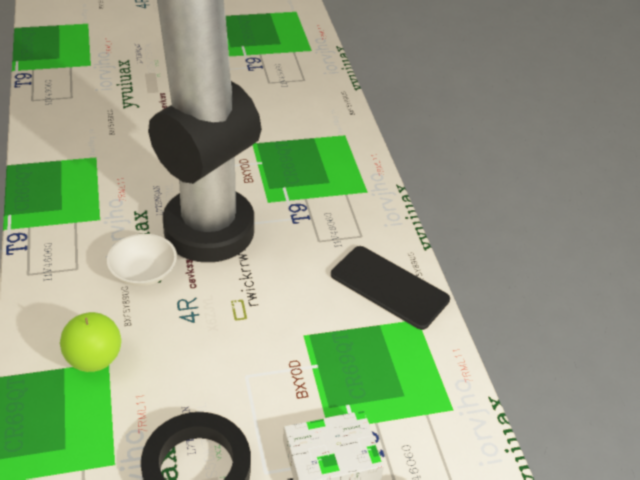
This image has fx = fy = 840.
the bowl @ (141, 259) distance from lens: 1090 mm.
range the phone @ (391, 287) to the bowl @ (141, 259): 326 mm.
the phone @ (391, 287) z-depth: 1077 mm.
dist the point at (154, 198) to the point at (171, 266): 162 mm.
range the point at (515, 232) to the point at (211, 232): 1263 mm.
